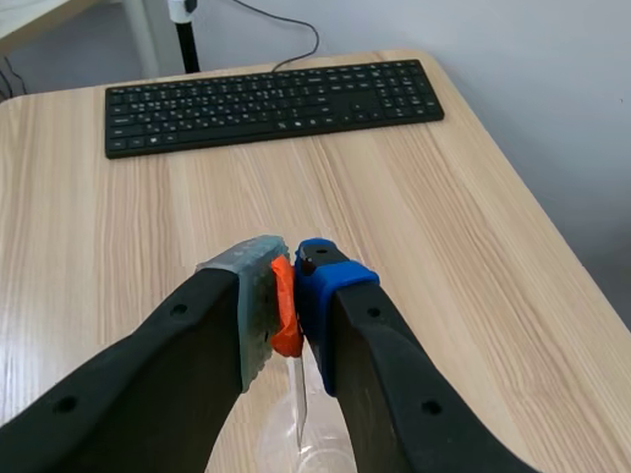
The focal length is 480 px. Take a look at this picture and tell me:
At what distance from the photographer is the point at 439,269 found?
18.62 inches

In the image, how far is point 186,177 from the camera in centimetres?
54.3

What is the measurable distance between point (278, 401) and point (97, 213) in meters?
0.280

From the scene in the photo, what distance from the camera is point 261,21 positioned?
0.805m

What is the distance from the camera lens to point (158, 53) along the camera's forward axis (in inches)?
37.92

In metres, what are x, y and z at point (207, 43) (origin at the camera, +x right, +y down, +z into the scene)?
(-0.198, -0.354, 0.889)

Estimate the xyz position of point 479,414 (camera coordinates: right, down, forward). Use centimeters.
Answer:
(13.6, 14.8, 38.7)

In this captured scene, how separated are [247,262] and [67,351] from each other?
377 mm

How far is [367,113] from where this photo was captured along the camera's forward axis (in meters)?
0.600

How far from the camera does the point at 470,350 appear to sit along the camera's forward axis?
421mm

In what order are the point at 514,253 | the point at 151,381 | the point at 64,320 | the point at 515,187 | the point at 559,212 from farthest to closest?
1. the point at 559,212
2. the point at 515,187
3. the point at 514,253
4. the point at 64,320
5. the point at 151,381

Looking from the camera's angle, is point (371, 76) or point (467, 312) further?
point (371, 76)

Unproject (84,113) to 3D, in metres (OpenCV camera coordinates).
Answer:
(-0.286, -0.153, 0.605)

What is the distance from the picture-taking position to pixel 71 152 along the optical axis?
0.564 metres

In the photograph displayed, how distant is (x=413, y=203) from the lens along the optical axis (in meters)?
0.526

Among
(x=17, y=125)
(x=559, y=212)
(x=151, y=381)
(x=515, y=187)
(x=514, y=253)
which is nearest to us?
(x=151, y=381)

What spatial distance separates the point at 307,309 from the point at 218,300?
27 mm

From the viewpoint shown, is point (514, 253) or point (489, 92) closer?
point (514, 253)

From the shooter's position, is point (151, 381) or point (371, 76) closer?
point (151, 381)

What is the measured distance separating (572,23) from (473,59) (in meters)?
0.134

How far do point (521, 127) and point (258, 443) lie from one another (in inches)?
23.31

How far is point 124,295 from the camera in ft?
1.478

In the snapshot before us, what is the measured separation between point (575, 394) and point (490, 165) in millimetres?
278
